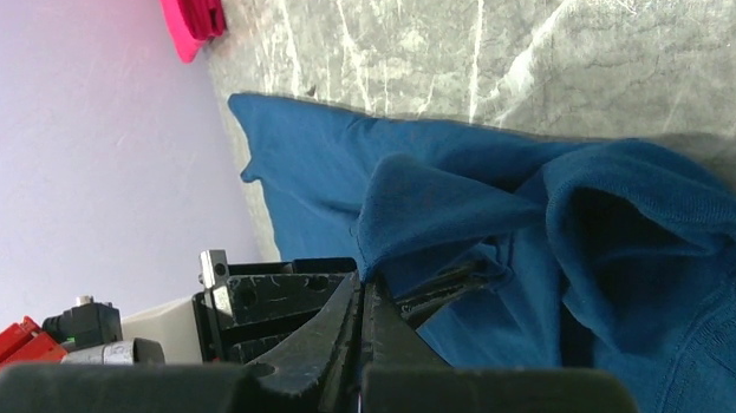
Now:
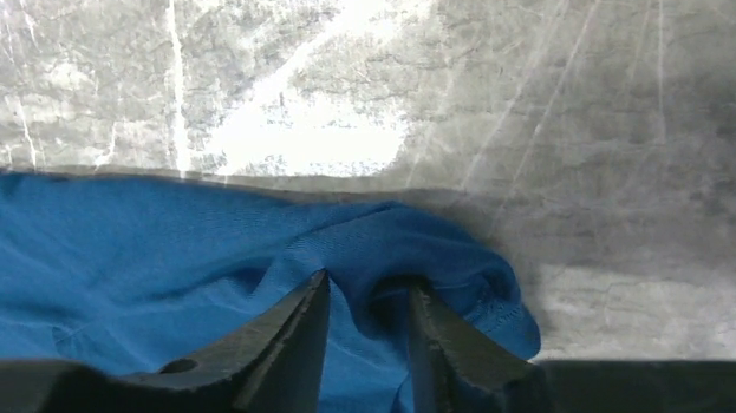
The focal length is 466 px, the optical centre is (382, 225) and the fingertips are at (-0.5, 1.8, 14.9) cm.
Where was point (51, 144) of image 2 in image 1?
[396, 96]
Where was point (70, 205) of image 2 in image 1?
[395, 140]
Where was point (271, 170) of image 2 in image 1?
[536, 114]
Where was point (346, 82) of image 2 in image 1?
[612, 16]
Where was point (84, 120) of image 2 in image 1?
[417, 75]
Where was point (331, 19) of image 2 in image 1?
out of view
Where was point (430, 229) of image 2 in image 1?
[665, 163]
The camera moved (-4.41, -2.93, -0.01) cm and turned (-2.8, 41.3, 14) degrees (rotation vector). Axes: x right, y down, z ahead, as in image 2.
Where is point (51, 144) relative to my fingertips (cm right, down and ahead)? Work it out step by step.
Same point in image 1: (396, 96)
Lens distortion: small
Without the rotation = (396, 96) rotated by (2.8, -41.3, -14) degrees = (-57, 75)
Parallax in x = -57 - 51 = -108 px
Pixels from centre = -57 - 382 = -439 px
Depth = (focal length · move right - pixels from centre · move ahead) / parallax = (466 · (-4.41) - (-439) · (-0.01)) / (-108) = (-2055.06 - 4.39) / (-108) = -2059.45 / (-108) = 19.1 cm
Right of the camera ≈ -13.8 cm
Down from the camera ≈ -3.4 cm
Offset = (right, down, depth) - fingertips = (-13.8, -3.4, 19.1) - (-0.5, 1.8, 14.9) = (-13.3, -5.2, 4.2) cm
Between the fingers? no
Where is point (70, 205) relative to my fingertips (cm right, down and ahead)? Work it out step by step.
Same point in image 1: (395, 140)
Lens distortion: small
Without the rotation = (395, 140) rotated by (2.8, -41.3, -14) degrees = (-40, 135)
Parallax in x = -40 - 70 = -110 px
Pixels from centre = -40 - 382 = -422 px
Depth = (focal length · move right - pixels from centre · move ahead) / parallax = (466 · (-4.41) - (-422) · (-0.01)) / (-110) = (-2055.06 - 4.22) / (-110) = -2059.28 / (-110) = 18.7 cm
Right of the camera ≈ -12.7 cm
Down from the camera ≈ -0.8 cm
Offset = (right, down, depth) - fingertips = (-12.7, -0.8, 18.7) - (-0.5, 1.8, 14.9) = (-12.2, -2.6, 3.8) cm
Between the fingers? no
